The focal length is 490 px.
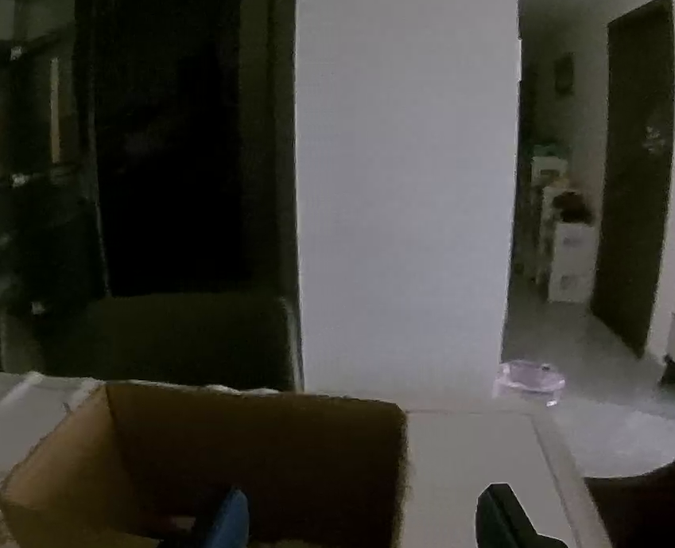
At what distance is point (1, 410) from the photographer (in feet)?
1.924

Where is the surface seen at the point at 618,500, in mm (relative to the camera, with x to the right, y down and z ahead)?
(324, 248, 450)

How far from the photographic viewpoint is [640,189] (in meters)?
2.485

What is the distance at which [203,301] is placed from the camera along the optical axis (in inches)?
27.80

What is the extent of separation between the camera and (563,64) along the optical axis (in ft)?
11.794

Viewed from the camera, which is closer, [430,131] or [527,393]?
[430,131]

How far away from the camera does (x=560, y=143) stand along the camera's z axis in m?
3.759

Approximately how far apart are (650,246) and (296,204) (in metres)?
2.091

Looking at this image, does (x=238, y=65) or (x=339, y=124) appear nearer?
(x=339, y=124)

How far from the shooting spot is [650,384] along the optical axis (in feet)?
6.794

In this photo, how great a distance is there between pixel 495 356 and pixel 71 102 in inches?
64.53

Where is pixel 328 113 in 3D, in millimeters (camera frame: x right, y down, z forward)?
(-26, -432, 1267)

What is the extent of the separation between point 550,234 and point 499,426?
3.100 meters

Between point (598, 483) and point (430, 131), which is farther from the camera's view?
point (430, 131)

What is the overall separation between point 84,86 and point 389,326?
50.91 inches

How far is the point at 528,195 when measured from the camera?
144.36 inches

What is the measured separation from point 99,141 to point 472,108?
1184 mm

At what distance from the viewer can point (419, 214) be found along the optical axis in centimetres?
131.2

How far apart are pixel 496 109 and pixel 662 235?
1.629 meters

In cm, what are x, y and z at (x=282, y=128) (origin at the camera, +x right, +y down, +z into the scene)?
(-14.9, -39.8, 128.9)

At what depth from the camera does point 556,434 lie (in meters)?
0.512

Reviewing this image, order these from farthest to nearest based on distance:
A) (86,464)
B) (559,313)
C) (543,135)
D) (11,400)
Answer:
(543,135) > (559,313) > (11,400) > (86,464)

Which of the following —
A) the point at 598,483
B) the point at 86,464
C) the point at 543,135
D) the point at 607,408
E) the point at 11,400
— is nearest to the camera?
the point at 86,464
